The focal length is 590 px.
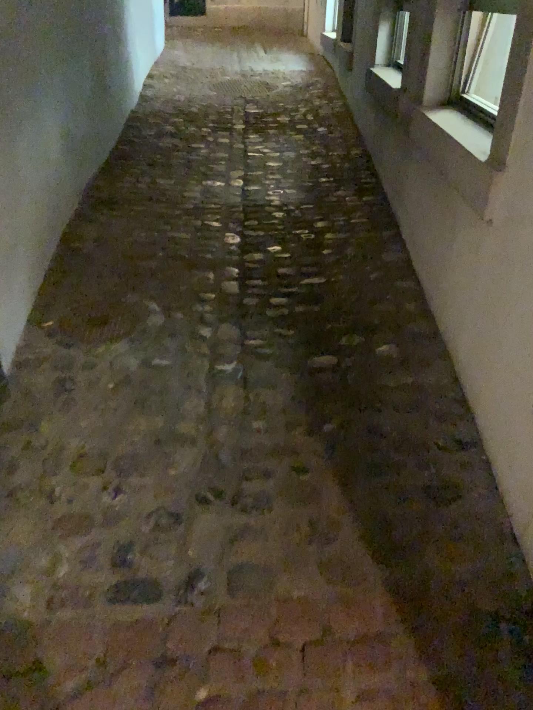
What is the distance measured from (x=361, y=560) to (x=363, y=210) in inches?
82.3

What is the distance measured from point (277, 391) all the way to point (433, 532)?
2.17ft

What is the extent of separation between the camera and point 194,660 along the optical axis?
1203mm

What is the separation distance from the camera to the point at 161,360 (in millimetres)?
2016

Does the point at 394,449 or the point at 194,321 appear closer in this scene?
the point at 394,449

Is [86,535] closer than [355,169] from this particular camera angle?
Yes

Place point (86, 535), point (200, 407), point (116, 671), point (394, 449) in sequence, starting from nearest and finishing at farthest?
point (116, 671) < point (86, 535) < point (394, 449) < point (200, 407)

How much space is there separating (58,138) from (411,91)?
159 cm

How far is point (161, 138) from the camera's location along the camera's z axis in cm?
412

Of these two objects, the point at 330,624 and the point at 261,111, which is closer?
the point at 330,624

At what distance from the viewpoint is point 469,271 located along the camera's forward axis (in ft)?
5.79

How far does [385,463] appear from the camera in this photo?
5.36 feet

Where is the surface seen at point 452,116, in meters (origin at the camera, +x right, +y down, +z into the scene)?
(0.70, -0.87, 2.21)

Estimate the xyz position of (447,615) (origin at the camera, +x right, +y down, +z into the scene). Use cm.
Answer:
(39, 58, 127)

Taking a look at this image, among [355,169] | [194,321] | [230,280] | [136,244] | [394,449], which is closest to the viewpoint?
[394,449]

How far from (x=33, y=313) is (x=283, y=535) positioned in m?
1.29

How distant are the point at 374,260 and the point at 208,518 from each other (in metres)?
1.53

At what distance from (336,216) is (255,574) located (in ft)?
6.83

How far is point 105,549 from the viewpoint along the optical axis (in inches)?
54.9

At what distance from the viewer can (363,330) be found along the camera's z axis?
2160 millimetres

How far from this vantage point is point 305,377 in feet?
6.39

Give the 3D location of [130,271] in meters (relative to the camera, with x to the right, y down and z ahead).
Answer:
(-0.57, -0.32, 2.50)

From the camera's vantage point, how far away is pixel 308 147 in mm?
4000
